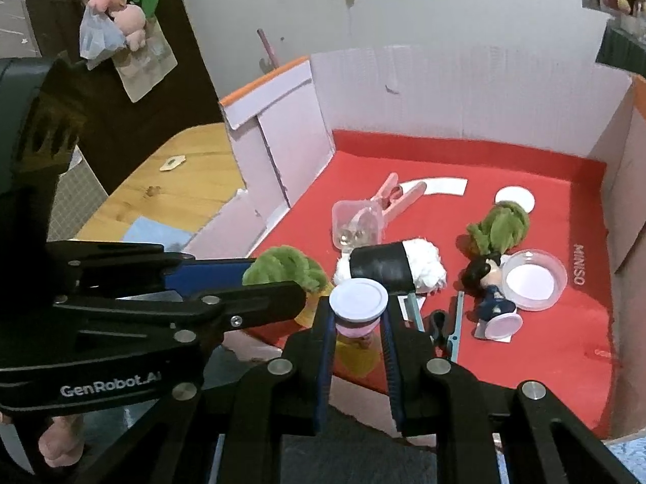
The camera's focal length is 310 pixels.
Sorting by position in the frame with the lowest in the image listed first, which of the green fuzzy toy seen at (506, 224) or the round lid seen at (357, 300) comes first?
the round lid
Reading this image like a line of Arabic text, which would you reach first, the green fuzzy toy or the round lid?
the green fuzzy toy
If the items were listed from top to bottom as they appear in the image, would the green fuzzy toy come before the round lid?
yes
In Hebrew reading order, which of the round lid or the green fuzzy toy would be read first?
the green fuzzy toy
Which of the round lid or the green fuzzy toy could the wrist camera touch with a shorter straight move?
the round lid
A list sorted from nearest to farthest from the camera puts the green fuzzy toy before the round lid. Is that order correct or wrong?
wrong
